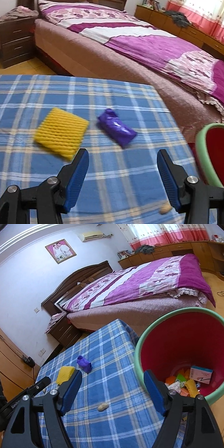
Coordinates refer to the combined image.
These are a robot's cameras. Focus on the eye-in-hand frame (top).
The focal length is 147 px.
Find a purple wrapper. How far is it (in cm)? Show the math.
Pixel: (117, 127)
Endpoints: (101, 113), (130, 142)
Size in the image = √((130 - 101)² + (142 - 113)²) = 41 px
Actual size ≈ 7.5 cm
Distance from the camera = focal length · actual size / size in the image = 147 · 7.5 / 41 = 26.9 cm
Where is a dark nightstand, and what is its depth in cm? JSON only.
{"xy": [14, 37], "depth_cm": 103.1}
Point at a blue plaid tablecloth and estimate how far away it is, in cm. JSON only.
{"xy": [7, 104], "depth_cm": 23.8}
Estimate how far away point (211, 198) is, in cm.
6.1
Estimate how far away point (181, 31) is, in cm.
249.4
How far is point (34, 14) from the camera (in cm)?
108.8
